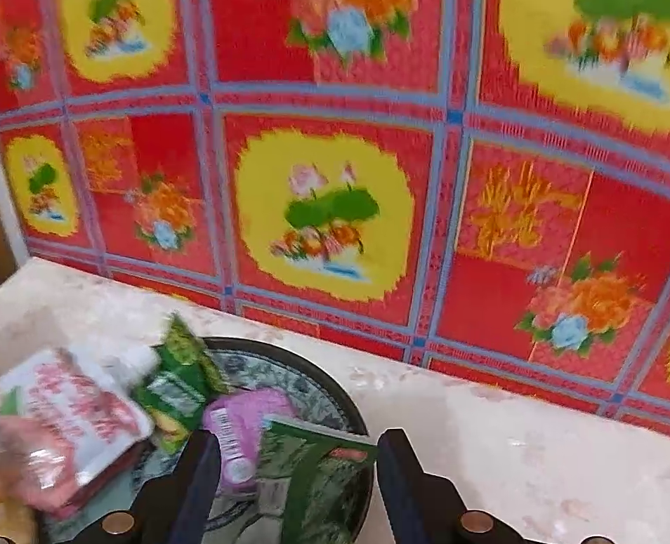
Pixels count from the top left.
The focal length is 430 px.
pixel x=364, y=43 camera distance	19 cm.
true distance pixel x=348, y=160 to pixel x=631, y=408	24 cm.
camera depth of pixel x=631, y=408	23 cm.
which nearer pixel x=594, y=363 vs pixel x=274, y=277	Pixel x=594, y=363.
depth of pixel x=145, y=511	7 cm.
